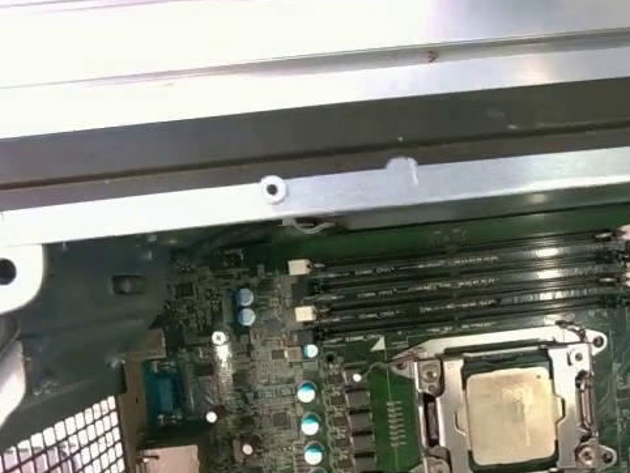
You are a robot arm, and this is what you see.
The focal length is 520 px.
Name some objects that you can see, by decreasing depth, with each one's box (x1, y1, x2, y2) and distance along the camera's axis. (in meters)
- black RAM slot: [316, 282, 620, 329]; 0.241 m
- black RAM slot: [312, 230, 617, 278]; 0.240 m
- black RAM slot: [310, 246, 627, 290]; 0.240 m
- black RAM slot: [306, 263, 626, 308]; 0.239 m
- blue capacitor: [305, 442, 323, 465]; 0.235 m
- blue capacitor: [301, 413, 320, 436]; 0.234 m
- blue capacitor: [297, 382, 318, 404]; 0.233 m
- blue capacitor: [237, 308, 256, 327]; 0.232 m
- blue capacitor: [235, 287, 255, 307]; 0.231 m

